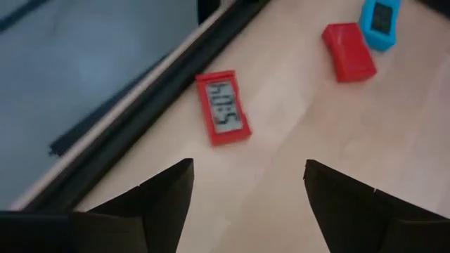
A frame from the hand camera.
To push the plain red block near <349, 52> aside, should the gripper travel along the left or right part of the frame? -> right
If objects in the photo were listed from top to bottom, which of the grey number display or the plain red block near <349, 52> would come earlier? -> the plain red block
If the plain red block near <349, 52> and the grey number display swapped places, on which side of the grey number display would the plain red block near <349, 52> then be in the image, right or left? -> left
